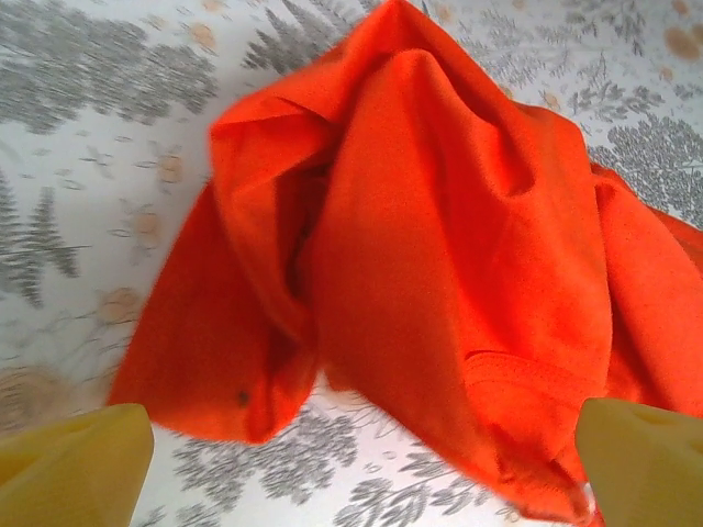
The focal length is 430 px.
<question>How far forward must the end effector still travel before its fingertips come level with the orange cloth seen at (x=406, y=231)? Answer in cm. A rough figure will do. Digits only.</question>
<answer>8</answer>
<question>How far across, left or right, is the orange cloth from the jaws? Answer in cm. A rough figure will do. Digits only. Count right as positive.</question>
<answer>2</answer>
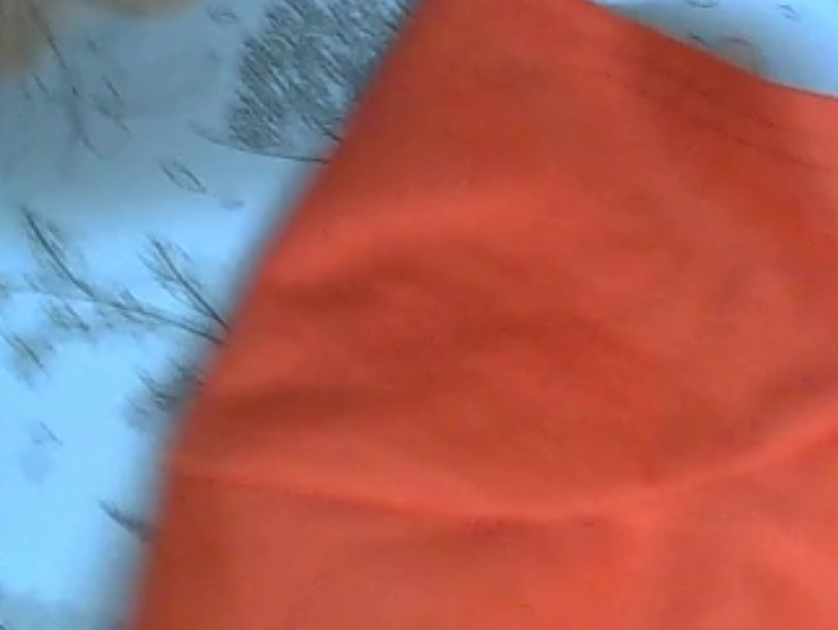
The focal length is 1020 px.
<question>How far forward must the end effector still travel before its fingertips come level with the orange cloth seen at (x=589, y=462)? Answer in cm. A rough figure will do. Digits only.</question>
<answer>10</answer>
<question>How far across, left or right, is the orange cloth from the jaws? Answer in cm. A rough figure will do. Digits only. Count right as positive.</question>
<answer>3</answer>
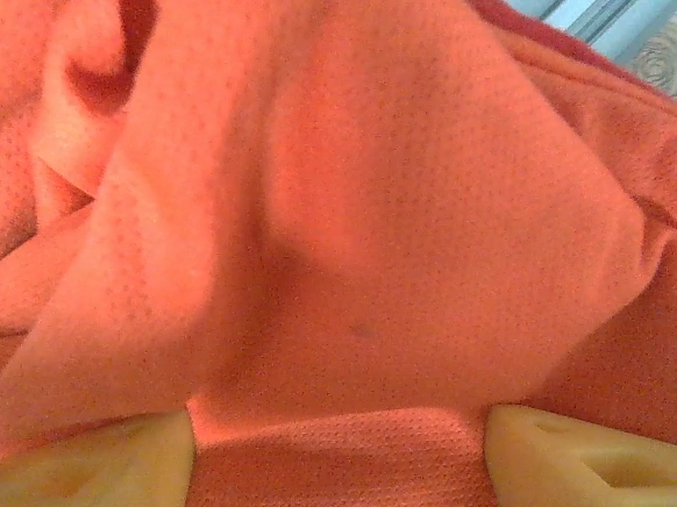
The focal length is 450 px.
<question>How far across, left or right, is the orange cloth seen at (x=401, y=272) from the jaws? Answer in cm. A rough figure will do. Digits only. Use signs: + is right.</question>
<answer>1</answer>
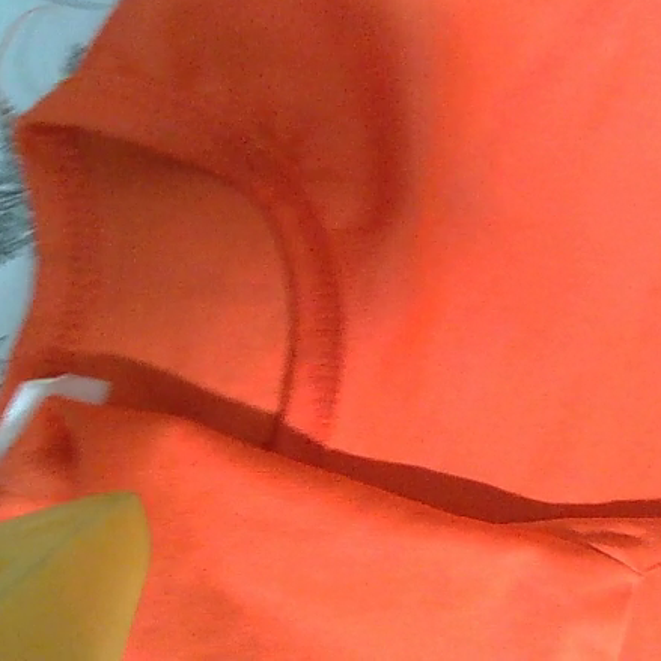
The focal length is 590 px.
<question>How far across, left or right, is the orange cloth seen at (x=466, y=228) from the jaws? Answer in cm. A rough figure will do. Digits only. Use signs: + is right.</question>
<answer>2</answer>
